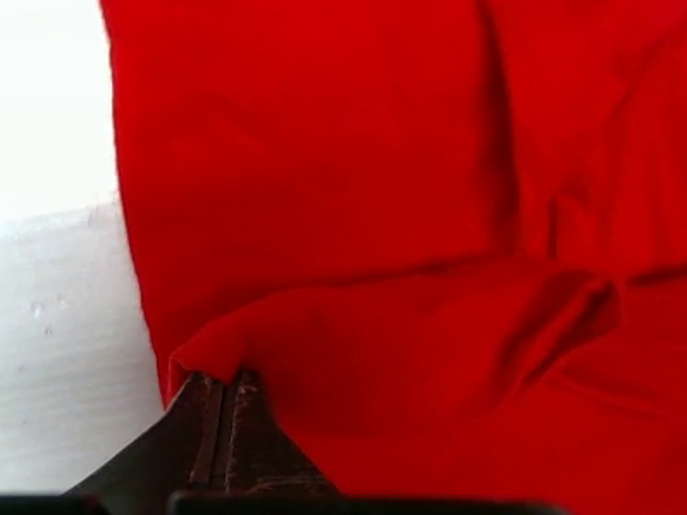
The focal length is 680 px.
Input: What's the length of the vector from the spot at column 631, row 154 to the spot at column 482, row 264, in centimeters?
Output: 5.5
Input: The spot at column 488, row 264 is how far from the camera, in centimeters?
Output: 20.4
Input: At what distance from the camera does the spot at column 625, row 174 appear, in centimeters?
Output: 21.3
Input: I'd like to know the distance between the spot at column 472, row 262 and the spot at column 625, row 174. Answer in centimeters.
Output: 5.3
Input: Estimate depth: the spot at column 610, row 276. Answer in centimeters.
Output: 21.2
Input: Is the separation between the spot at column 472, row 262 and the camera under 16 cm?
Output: no
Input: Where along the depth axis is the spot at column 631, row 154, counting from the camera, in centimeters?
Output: 21.3
